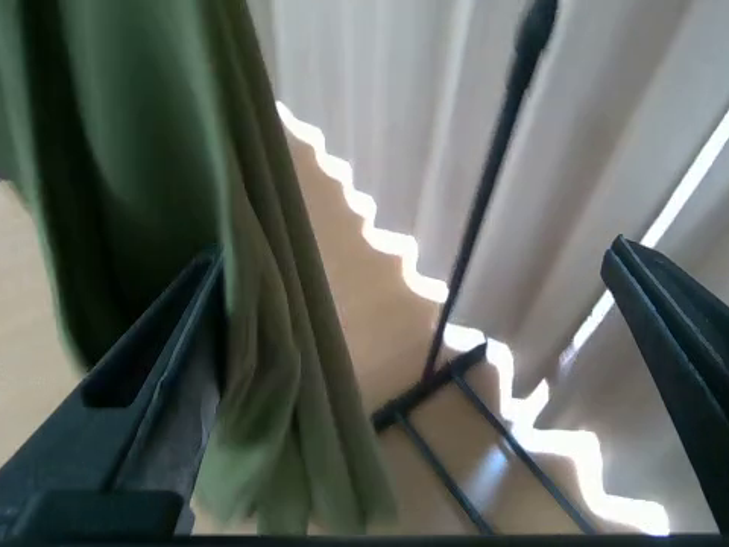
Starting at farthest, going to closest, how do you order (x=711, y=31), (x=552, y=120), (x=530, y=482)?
(x=530, y=482)
(x=552, y=120)
(x=711, y=31)

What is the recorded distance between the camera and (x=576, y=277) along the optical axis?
810 millimetres

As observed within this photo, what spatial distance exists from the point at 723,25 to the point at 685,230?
0.748 ft

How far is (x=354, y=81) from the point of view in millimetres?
1208

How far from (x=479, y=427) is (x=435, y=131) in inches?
25.39

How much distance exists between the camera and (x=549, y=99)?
69.5 centimetres

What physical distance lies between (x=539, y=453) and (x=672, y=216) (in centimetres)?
62.9

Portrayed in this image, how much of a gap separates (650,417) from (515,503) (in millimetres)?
339

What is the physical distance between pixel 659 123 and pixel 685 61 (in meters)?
0.076

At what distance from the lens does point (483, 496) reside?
38.66 inches

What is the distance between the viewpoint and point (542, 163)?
2.538ft

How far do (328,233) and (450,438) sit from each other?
2.217ft

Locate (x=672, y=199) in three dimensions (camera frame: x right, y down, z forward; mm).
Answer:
(383, -91, 585)

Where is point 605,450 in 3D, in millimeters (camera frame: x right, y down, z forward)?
(480, 353, 943)

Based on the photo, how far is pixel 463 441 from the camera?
1.052 metres

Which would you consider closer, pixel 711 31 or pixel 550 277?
pixel 711 31

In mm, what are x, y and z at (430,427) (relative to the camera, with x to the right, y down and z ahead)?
(148, 341, 1074)

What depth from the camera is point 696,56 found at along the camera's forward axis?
51.4cm

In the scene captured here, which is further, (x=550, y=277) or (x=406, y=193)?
(x=406, y=193)

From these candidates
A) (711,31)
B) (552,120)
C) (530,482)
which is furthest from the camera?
(530,482)

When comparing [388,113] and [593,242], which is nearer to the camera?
[593,242]

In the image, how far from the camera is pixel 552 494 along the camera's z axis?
976 mm

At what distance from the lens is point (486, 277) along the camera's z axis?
103.0 cm
